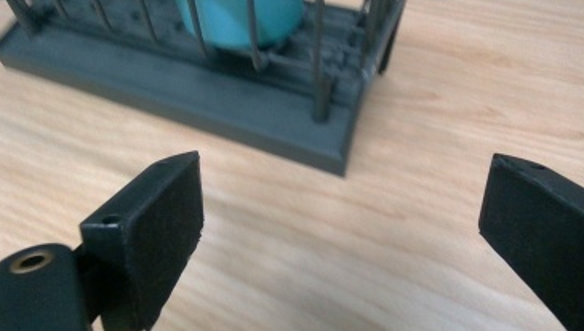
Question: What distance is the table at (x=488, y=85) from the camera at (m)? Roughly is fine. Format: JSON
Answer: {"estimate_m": 0.22}

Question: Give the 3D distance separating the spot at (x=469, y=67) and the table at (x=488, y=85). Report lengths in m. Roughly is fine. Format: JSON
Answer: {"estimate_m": 0.02}

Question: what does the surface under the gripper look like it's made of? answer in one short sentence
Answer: it looks like light wood or a wood-grain laminate.

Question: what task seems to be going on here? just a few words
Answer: maybe handling items at a rack

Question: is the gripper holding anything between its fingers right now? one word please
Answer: no

